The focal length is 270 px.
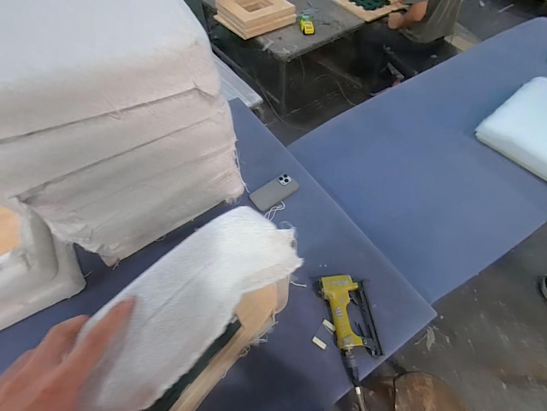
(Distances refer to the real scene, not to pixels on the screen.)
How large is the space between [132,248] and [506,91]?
1596mm

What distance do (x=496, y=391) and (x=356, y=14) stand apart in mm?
2789

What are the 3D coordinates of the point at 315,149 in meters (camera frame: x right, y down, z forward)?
(0.171, -0.229, 1.093)

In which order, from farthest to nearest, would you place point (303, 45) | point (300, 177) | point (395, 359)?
point (303, 45)
point (395, 359)
point (300, 177)

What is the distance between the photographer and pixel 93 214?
582 mm

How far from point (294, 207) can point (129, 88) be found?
0.57 metres

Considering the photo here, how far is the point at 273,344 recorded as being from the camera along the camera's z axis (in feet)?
2.22

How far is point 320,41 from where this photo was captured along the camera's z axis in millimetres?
2098

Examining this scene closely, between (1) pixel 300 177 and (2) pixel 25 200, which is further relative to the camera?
(1) pixel 300 177

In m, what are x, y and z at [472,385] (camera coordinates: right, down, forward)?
(0.957, 0.863, 1.291)

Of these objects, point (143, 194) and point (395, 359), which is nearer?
point (143, 194)

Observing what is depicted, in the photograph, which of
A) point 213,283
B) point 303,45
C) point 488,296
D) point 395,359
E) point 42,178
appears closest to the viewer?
point 213,283

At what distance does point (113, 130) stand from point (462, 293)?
1817 mm

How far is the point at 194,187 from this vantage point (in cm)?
71.6

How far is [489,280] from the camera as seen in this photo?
5.010ft

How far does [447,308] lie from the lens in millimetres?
1474

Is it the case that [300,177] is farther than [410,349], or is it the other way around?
[410,349]

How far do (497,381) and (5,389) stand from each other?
1.83 m

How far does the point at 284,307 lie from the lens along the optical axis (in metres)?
0.68

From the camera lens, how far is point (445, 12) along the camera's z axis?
1.89m

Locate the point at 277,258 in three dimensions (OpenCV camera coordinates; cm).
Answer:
(0.6, 7.1, 35.9)

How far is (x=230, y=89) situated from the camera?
1430mm

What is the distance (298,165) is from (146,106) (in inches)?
23.78
